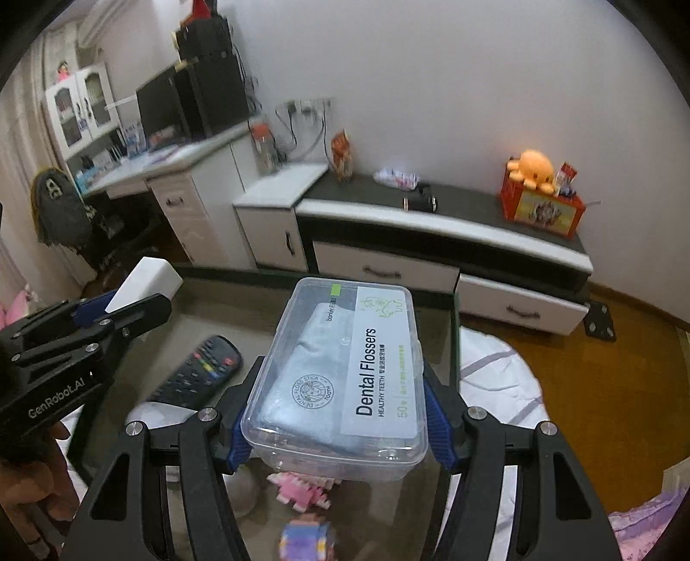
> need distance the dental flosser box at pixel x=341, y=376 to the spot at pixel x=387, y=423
0.9 in
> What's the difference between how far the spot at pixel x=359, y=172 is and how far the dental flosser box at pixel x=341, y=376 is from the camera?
41.9 in
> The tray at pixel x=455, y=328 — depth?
6.3 in
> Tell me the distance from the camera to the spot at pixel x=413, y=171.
41.8 in
